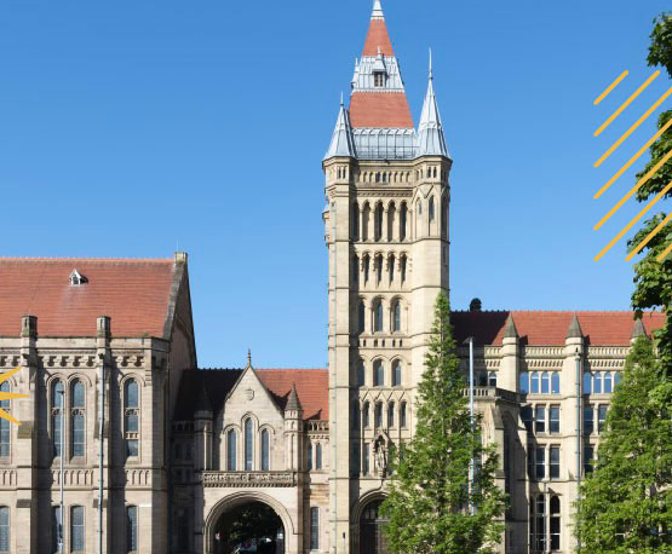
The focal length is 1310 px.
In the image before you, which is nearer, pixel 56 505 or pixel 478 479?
pixel 478 479

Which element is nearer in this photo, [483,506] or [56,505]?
[483,506]

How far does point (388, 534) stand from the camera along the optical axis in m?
57.1

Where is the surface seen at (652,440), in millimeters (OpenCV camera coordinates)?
(13610, 7066, 56287)

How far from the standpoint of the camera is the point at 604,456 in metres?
59.0

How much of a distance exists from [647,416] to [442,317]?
1025 centimetres

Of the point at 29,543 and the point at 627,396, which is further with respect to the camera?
the point at 29,543

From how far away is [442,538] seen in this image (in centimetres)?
5594

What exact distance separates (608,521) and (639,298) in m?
26.9

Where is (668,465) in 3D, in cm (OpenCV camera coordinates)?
(1419, 802, 5569)

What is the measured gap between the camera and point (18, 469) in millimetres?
79293

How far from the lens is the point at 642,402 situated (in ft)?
186

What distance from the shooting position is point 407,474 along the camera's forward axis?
2255 inches

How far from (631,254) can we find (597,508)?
29.5 metres

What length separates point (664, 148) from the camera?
28.9m

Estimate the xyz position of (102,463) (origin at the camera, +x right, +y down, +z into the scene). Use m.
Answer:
(-14.17, 11.35, 79.24)

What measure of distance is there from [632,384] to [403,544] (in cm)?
1227

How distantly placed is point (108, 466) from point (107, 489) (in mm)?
1390

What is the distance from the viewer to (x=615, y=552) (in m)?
53.6

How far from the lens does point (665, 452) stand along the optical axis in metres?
56.0

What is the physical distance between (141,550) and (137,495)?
11.0ft
